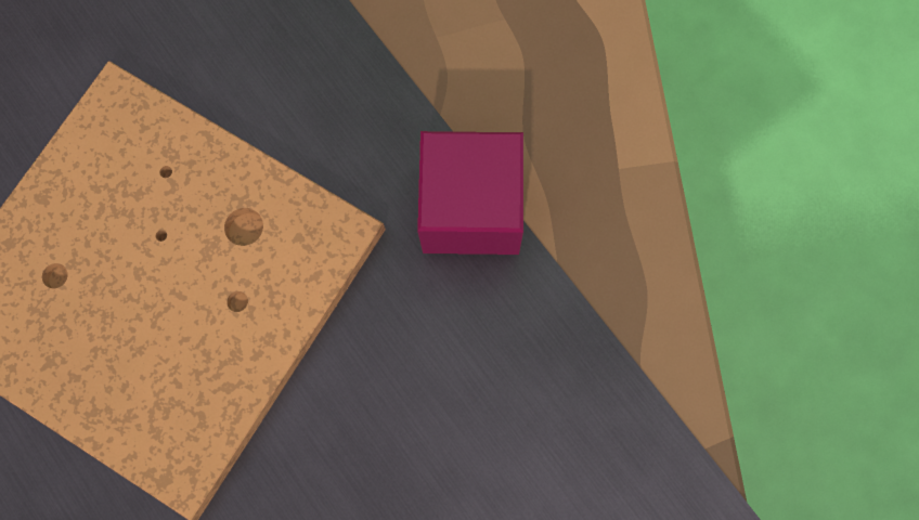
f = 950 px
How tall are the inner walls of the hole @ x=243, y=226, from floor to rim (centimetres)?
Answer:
Approximately 0.7 centimetres.
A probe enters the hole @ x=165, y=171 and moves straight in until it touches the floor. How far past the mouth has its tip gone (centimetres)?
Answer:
Approximately 0.6 centimetres.
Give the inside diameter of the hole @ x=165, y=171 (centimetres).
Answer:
Approximately 0.5 centimetres.
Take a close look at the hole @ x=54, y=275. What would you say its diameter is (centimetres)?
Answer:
Approximately 0.9 centimetres.
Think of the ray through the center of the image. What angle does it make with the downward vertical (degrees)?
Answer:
Approximately 13 degrees.
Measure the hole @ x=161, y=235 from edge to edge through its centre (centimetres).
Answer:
Approximately 0.4 centimetres.
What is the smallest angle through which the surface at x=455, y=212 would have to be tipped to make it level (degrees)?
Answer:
Approximately 0 degrees.
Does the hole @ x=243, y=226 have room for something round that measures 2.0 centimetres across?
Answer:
No.
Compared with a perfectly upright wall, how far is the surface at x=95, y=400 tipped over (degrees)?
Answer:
Approximately 90 degrees.
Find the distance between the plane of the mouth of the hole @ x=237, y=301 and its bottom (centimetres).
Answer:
Approximately 0.5 centimetres.
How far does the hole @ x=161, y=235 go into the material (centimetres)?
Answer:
Approximately 0.7 centimetres.
